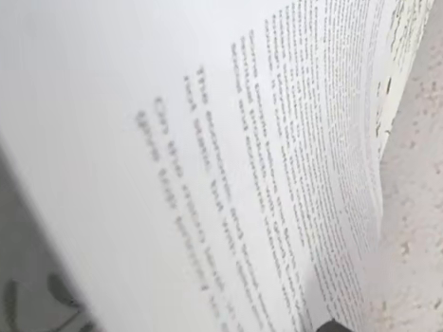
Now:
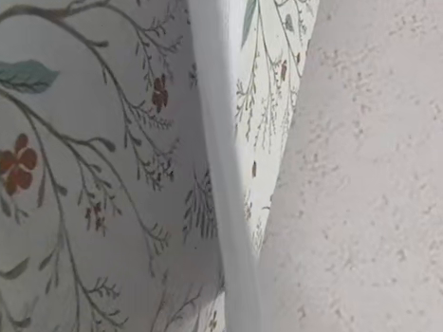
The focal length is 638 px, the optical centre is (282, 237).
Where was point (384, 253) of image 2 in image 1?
out of view
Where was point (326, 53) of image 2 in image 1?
out of view
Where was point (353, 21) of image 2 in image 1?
out of view
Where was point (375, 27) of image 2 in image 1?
out of view
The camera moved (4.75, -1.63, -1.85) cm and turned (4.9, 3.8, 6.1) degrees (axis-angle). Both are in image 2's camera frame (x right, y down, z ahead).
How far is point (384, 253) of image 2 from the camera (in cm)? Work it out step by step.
In image 1: out of view, so can't triangulate
Depth ≈ 50.5 cm
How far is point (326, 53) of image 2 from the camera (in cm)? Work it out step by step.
In image 1: out of view, so can't triangulate
Depth ≈ 56.0 cm
